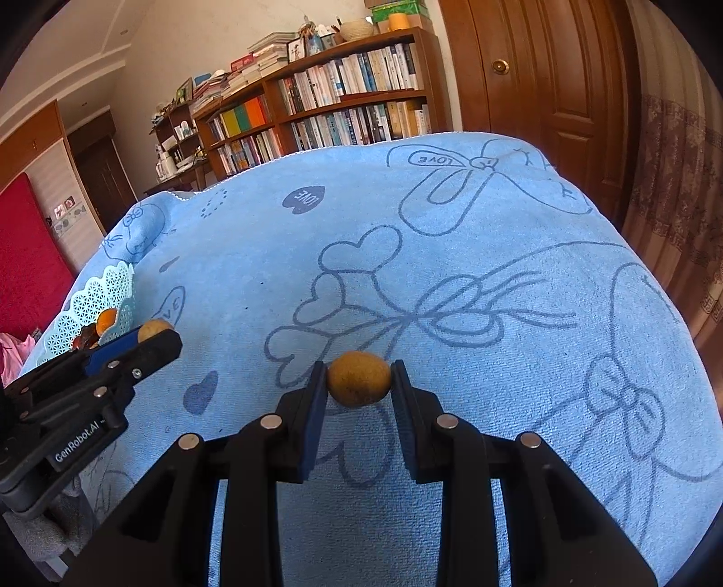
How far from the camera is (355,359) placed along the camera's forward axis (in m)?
0.115

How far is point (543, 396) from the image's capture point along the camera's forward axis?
0.121 metres

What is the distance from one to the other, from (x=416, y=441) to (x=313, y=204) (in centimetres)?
32.4

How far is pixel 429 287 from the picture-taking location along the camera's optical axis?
19.9 cm

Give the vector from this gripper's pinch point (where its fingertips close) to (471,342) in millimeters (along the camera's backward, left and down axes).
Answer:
(-30, -68, -9)

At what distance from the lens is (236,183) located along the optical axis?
0.455 meters

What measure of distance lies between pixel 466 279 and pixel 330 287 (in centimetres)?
10.6

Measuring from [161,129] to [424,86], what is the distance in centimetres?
259.0

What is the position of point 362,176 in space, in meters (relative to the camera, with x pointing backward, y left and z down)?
(-0.374, -0.005, -0.173)

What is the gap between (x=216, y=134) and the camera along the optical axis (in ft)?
5.127

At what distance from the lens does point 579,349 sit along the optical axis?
132mm

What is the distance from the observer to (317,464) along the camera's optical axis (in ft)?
0.415

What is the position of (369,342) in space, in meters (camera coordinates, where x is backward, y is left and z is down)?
(-0.176, -0.007, 0.029)

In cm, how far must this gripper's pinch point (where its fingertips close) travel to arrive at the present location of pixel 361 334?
5.4

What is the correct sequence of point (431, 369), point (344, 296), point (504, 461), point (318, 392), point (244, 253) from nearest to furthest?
point (504, 461)
point (318, 392)
point (431, 369)
point (344, 296)
point (244, 253)

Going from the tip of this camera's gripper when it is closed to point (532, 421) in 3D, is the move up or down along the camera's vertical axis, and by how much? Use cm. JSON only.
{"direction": "down", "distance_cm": 2.8}

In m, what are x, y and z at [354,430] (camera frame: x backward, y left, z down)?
(-0.137, 0.002, 0.071)

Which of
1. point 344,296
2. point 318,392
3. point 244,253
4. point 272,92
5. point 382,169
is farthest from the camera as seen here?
point 272,92

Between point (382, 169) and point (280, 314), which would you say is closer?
point (280, 314)

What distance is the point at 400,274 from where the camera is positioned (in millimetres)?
214

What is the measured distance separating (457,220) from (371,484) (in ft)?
0.746

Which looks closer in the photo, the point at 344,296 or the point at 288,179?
the point at 344,296

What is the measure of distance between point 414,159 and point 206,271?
1.082 ft

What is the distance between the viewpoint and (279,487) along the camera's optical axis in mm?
119

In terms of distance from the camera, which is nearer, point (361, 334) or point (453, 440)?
point (453, 440)

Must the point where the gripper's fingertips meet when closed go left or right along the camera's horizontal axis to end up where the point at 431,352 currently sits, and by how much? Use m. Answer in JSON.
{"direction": "right", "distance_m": 0.042}

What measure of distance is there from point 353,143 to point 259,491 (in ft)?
4.494
